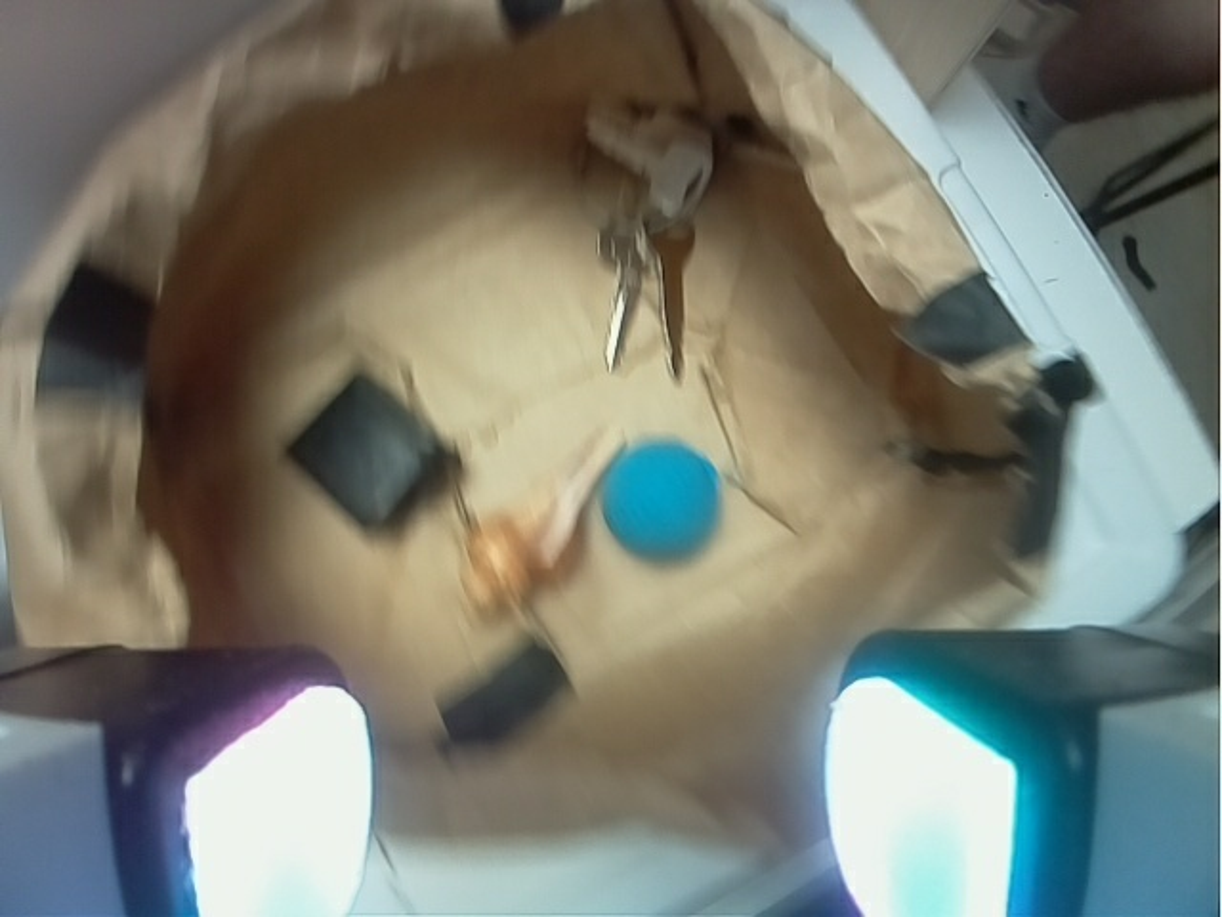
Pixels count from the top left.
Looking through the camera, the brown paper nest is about 0.185m away.
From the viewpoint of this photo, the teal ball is 0.211m away.
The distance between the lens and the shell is 0.226m.
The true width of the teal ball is 0.040m.
